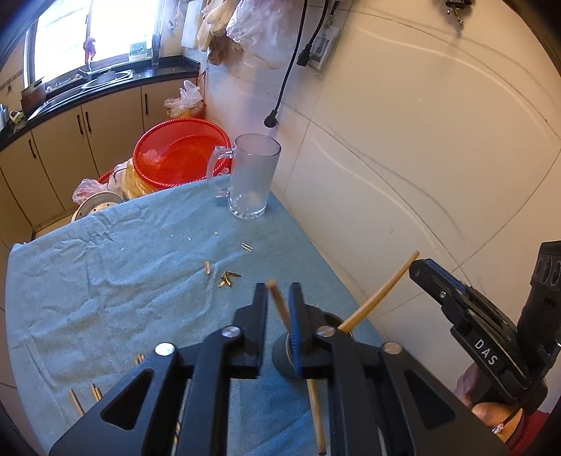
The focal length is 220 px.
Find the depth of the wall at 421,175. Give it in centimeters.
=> about 30.1cm
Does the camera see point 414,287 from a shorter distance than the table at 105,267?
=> no
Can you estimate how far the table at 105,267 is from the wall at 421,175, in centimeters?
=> about 56.8cm
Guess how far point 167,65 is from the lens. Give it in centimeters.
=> about 97.7cm
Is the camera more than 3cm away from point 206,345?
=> yes
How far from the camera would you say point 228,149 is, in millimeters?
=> about 333mm
